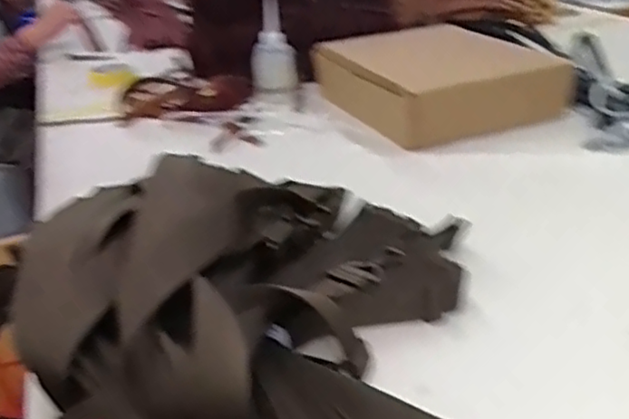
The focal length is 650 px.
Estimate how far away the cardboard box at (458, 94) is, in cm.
102.2
